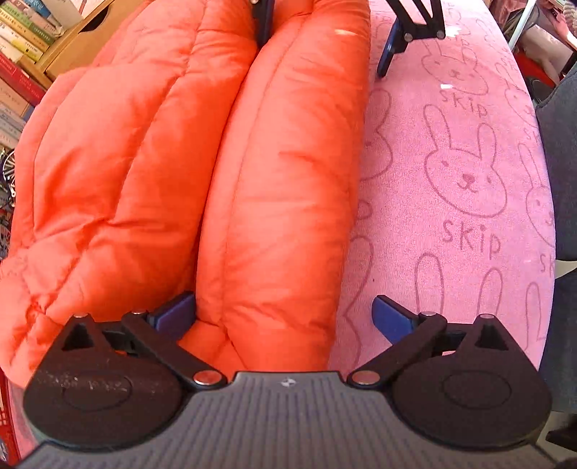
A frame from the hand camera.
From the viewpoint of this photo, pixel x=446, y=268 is 13.6 centimeters away.
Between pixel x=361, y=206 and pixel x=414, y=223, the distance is 3.4 centimeters.
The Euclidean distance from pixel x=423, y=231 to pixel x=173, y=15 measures 22.4 centimeters.
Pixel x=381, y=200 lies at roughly 15.2 centimeters from the camera.
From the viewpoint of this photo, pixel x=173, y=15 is 13.2 centimeters away.
